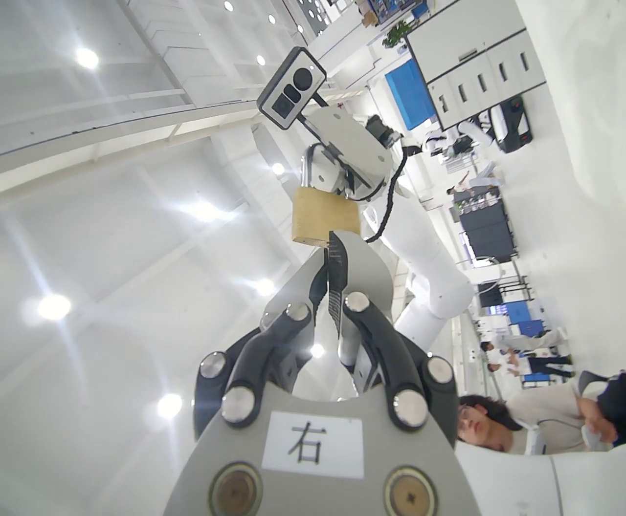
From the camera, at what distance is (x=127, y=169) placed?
125.52 inches

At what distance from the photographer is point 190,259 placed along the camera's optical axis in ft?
11.88

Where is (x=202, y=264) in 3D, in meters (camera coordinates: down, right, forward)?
(0.287, -1.795, 3.749)

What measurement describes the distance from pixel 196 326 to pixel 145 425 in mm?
1337

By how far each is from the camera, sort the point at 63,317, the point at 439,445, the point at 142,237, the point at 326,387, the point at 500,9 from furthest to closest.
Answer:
the point at 326,387, the point at 142,237, the point at 63,317, the point at 500,9, the point at 439,445

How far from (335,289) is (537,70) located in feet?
6.84

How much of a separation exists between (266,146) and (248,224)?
1.61 metres

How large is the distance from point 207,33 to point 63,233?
3908 mm

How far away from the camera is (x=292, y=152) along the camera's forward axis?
4.78m

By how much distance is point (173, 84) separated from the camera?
3.58m

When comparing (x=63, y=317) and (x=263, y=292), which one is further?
(x=263, y=292)

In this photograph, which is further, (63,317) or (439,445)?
(63,317)

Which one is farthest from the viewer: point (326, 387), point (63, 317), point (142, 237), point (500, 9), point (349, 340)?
point (326, 387)

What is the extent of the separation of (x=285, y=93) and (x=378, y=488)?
0.25 metres

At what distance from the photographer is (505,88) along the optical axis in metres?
1.38

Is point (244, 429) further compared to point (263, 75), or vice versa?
point (263, 75)

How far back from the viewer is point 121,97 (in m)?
3.03

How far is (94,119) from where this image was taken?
2782 millimetres

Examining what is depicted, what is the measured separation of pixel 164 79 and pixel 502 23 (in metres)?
4.36

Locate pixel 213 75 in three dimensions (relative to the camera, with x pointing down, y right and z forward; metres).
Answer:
(-2.952, -1.713, 3.860)

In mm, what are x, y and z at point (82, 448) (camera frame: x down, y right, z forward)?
(2253, -2569, 2202)

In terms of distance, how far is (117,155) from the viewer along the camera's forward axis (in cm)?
304.2

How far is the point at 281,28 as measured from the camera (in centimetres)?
500.8
